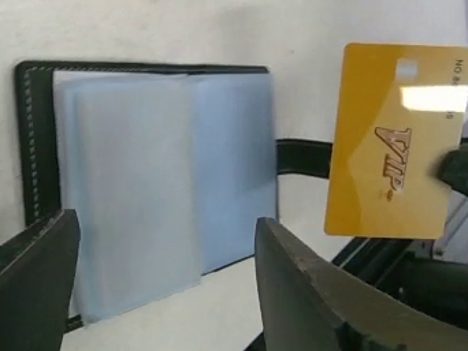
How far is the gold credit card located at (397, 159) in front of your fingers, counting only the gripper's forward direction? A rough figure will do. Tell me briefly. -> It's 68 millimeters.
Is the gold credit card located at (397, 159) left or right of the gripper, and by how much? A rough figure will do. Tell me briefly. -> Should be 97 millimeters to the right.
